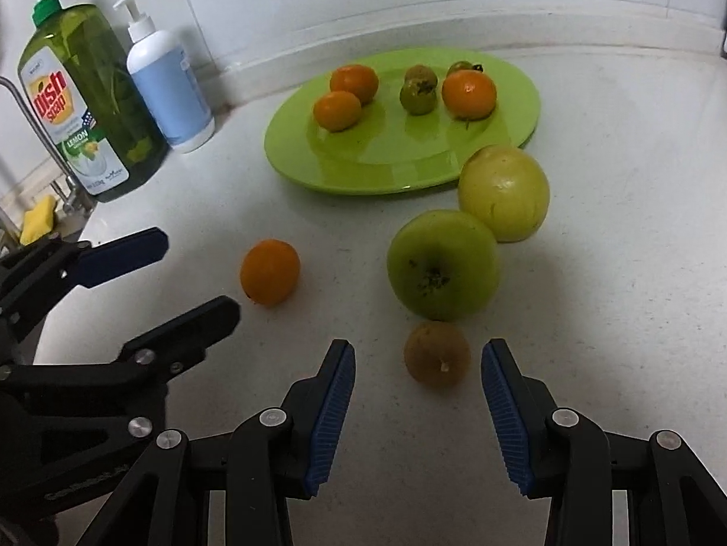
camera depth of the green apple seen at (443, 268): 146mm.
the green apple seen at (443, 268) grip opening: 47mm.
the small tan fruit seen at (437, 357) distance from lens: 139mm.
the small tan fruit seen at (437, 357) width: 27mm.
